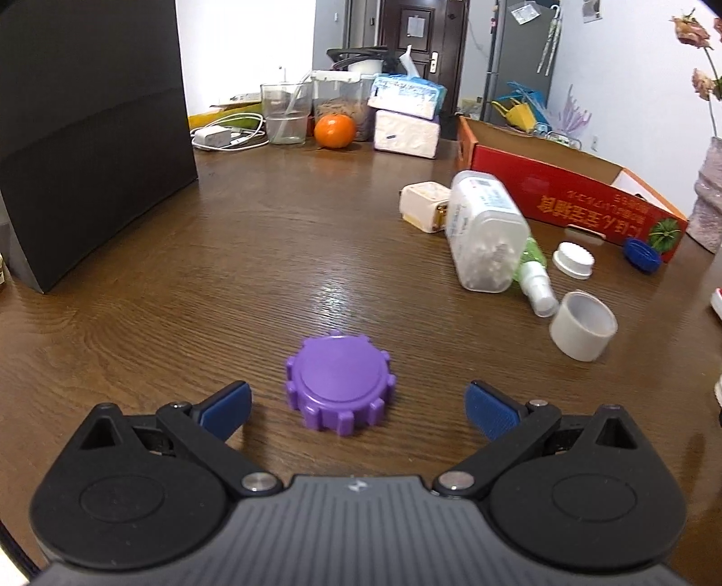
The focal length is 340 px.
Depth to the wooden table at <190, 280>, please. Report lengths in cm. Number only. 22.7
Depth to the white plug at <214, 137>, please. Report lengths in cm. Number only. 46.8
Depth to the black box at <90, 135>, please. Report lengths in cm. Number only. 20.8
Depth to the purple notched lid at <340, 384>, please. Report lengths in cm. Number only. 14.9
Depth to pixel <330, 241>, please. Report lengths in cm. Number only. 27.4
